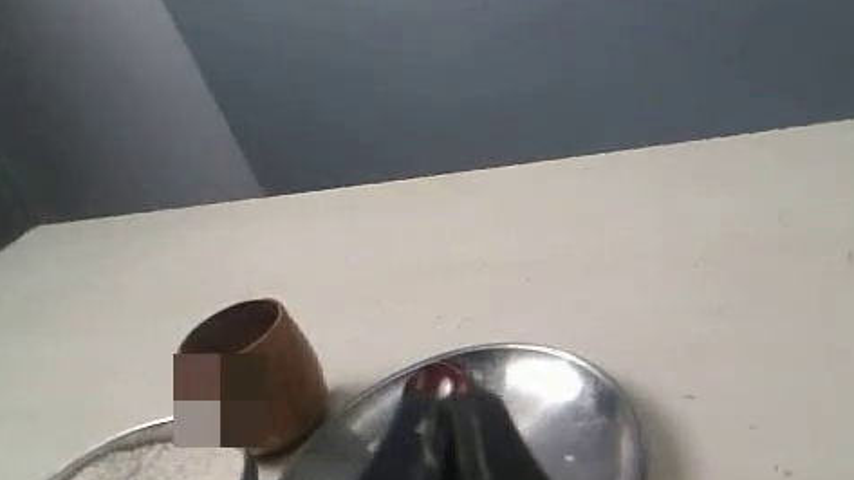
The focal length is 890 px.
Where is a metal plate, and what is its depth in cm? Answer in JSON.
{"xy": [575, 417], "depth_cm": 46.8}
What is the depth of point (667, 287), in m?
0.559
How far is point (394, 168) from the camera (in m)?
1.133
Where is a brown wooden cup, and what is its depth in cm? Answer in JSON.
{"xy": [250, 363], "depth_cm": 50.9}
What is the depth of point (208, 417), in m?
0.488
